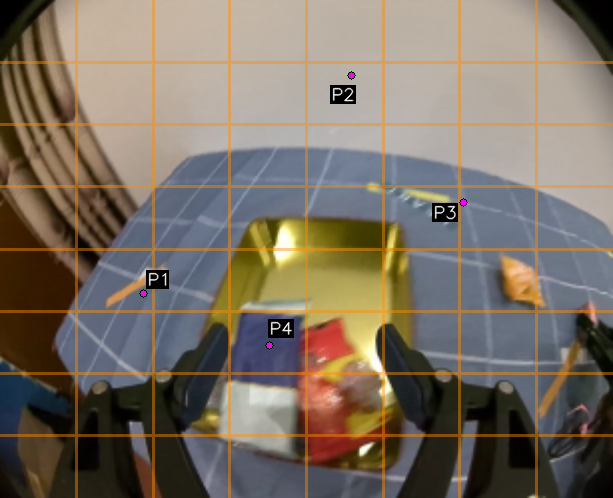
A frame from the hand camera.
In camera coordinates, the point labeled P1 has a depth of 11.6 in.
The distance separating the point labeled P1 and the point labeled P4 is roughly 9.8 in.
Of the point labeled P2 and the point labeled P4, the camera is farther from the point labeled P2.
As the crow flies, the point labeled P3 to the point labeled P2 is 11.5 in.
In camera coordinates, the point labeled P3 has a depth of 13.0 in.
